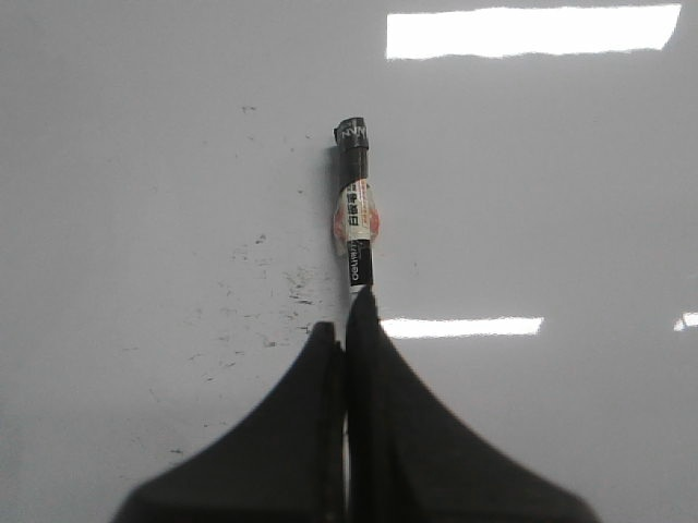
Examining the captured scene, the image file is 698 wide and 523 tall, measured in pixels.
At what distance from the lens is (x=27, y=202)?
346 millimetres

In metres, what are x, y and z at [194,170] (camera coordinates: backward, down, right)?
(-0.355, -0.044, -0.103)

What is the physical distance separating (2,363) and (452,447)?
34.0cm

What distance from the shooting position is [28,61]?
366 mm

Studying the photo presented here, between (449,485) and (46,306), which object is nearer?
(449,485)

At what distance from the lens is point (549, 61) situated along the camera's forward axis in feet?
1.25

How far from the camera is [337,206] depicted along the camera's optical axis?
1.129 ft

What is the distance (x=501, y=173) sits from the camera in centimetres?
36.3

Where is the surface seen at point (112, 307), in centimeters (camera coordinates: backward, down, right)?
(-33.4, 4.4, -14.7)

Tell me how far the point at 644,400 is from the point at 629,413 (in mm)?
13

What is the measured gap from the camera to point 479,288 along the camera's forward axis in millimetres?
345

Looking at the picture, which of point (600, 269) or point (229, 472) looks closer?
point (229, 472)

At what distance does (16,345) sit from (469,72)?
343 millimetres

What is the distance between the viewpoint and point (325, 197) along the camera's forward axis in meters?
0.35

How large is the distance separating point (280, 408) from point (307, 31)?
0.34 meters

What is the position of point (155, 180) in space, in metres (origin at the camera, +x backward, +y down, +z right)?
(-0.352, -0.037, -0.128)

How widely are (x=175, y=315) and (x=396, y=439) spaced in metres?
0.28

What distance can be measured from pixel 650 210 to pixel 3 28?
457mm

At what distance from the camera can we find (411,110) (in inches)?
14.57

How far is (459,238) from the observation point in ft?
1.16

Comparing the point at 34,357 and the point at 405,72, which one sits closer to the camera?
the point at 34,357
